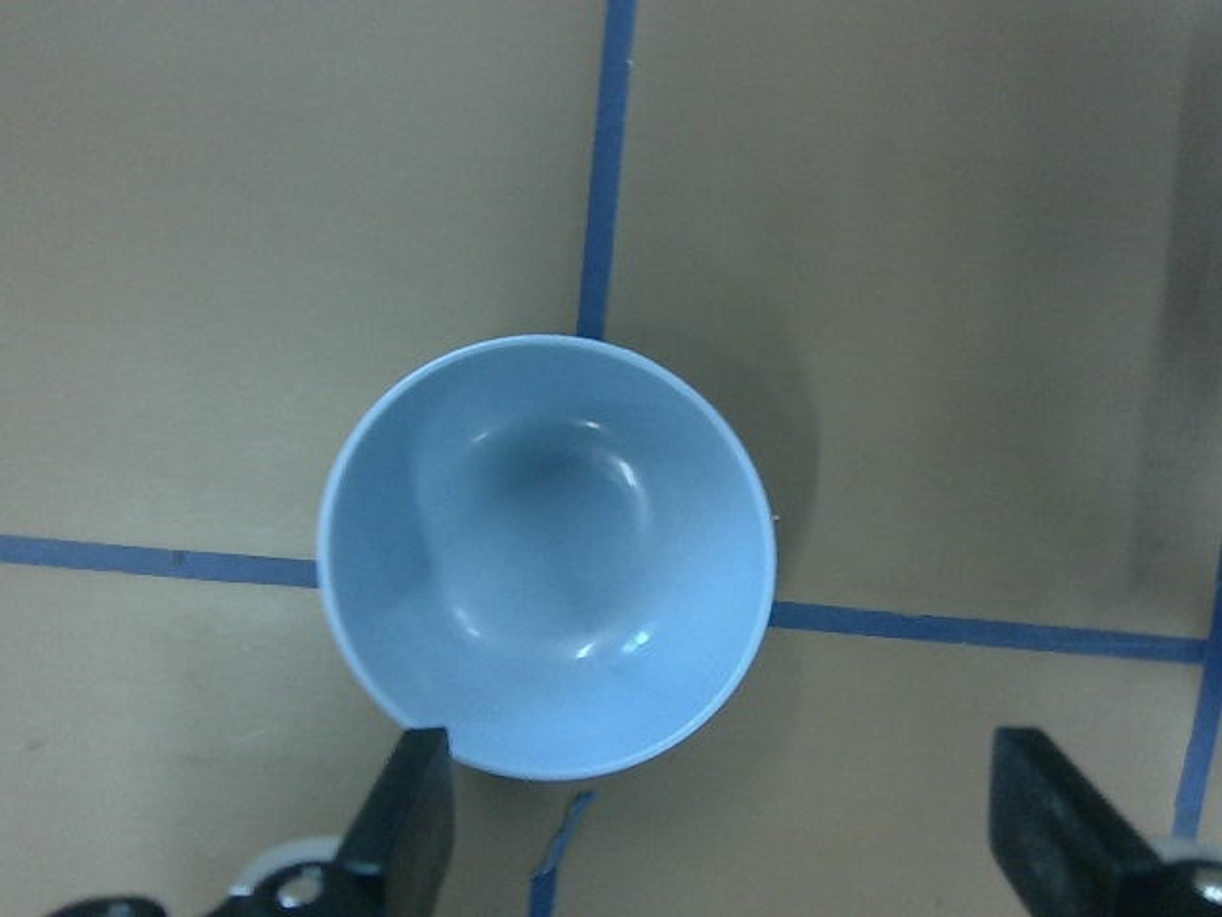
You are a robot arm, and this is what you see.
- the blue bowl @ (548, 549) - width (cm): 13.6
